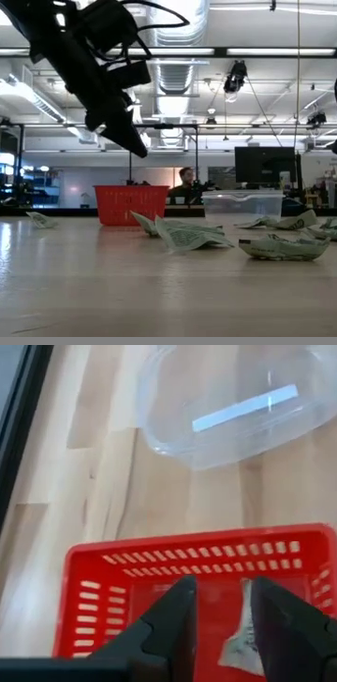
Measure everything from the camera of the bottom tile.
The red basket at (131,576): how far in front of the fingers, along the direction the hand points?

10.2 cm.

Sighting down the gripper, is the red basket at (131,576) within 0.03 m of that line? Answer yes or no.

No.

